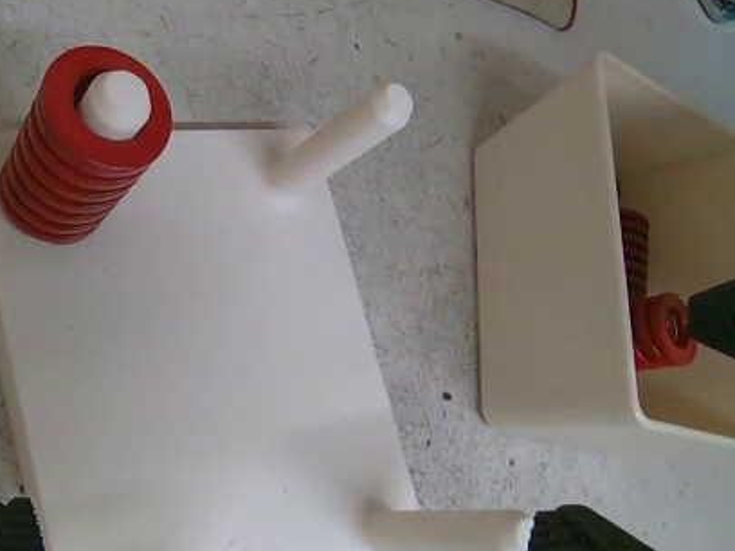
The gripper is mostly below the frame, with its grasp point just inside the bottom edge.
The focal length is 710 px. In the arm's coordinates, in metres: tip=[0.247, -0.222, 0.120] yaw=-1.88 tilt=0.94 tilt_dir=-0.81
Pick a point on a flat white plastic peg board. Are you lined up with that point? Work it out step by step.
Flat white plastic peg board: at (186, 364)
Spot straight below the gripper: (77, 548)
Offset right in the picture: about 0.027 m
Offset up in the picture: about 0.051 m
Picture right, in the arm's axes = (cos(yaw), sin(yaw)) = (cos(-1.88), sin(-1.88)) = (-0.304, -0.953)
Picture up, in the arm's axes = (-sin(yaw), cos(yaw)) = (0.953, -0.304)
Move = offset right * picture right + offset up * picture up = 0.027 * (-0.304, -0.953) + 0.051 * (0.953, -0.304) = (0.040, -0.041) m
Target = tip + move = (0.247, -0.222) + (0.040, -0.041) = (0.287, -0.263) m
Length of the move = sqrt(0.040^2 + (-0.041)^2) = 0.057 m
Lined up (within 0.02 m)? 0.057 >= 0.02, so no
